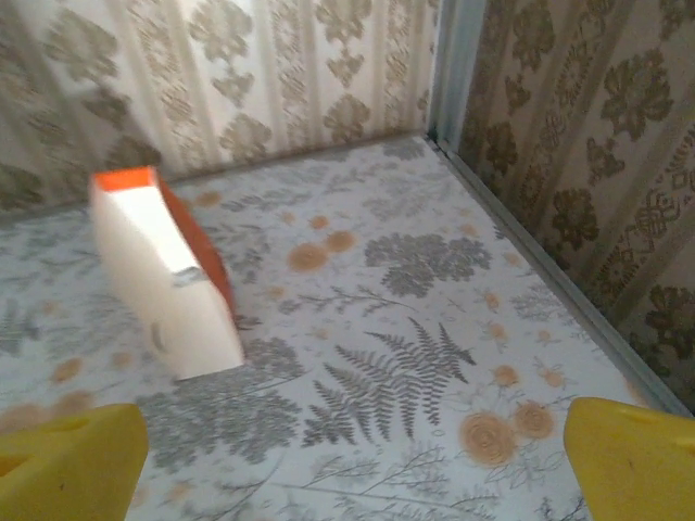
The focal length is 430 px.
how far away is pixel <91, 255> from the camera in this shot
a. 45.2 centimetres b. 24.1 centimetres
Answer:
a
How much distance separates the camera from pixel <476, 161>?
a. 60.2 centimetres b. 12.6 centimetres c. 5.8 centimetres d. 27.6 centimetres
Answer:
a
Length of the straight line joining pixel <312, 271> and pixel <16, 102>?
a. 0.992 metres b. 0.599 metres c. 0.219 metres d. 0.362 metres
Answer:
d
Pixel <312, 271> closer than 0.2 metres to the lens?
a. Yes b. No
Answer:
b
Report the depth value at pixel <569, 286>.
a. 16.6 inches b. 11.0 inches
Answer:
a
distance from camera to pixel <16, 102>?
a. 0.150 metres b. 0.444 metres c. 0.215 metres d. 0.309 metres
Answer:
b
